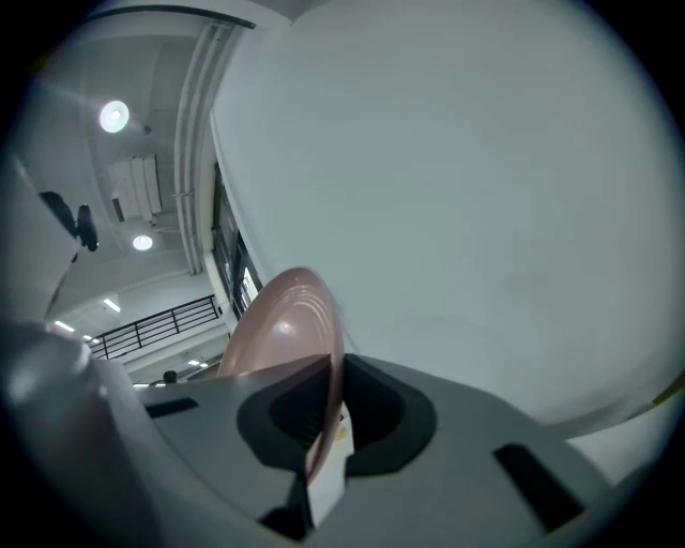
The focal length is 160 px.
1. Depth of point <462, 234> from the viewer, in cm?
It's roughly 24.3 cm from the lens.
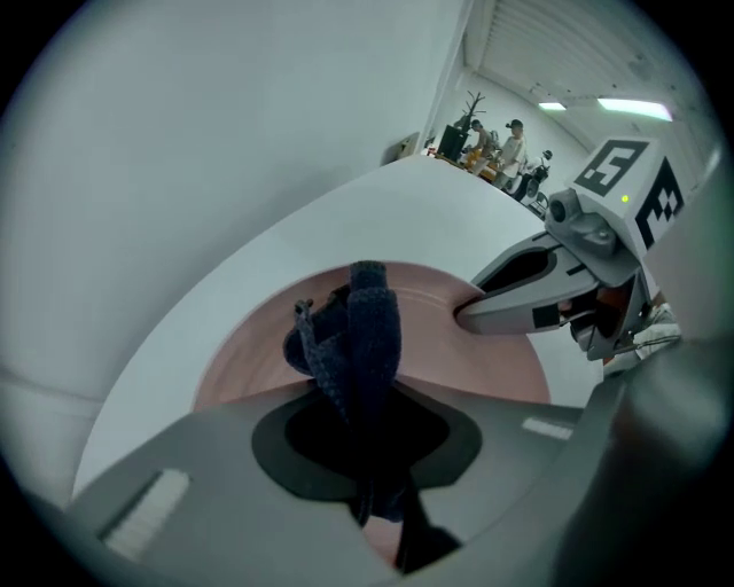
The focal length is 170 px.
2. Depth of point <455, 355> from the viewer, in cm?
It's roughly 13.2 cm from the lens.
